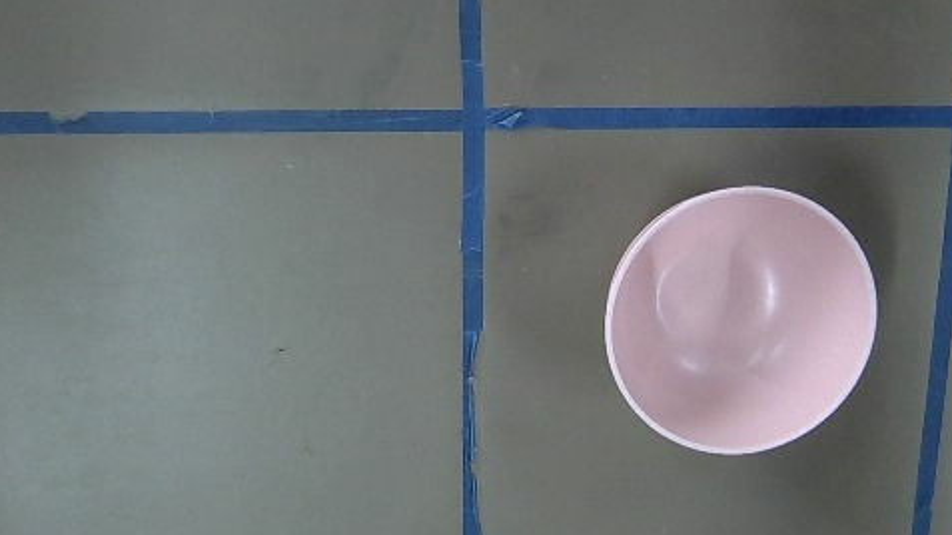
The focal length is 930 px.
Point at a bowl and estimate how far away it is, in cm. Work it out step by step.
Location: (739, 312)
Opposite edges: (741, 188), (741, 454)
Size in pixels = 454 − 188 = 266 px
Physical size ≈ 11.7 cm
Depth = focal length × physical size / size in pixels = 930 × 11.7 / 266 = 40.9 cm
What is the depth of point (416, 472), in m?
0.460
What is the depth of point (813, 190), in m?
0.445
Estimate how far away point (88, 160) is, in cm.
41.7
